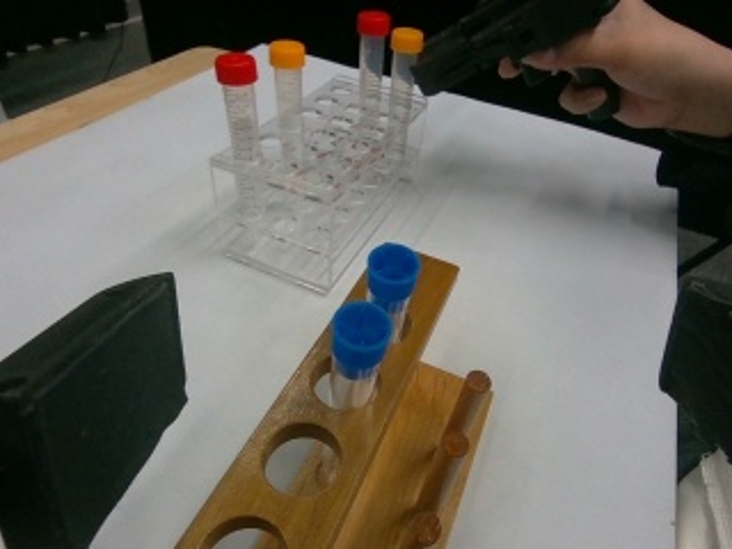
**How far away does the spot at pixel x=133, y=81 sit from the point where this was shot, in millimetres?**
573 millimetres, roughly.

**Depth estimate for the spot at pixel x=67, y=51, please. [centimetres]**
Maybe 213.5 centimetres.

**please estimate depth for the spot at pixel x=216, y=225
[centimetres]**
Roughly 35.6 centimetres from the viewpoint.

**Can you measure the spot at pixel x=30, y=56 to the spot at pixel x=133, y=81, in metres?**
Around 2.002 metres.

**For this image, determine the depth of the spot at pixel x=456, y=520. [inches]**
Around 8.5 inches.

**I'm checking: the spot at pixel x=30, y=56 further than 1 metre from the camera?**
yes

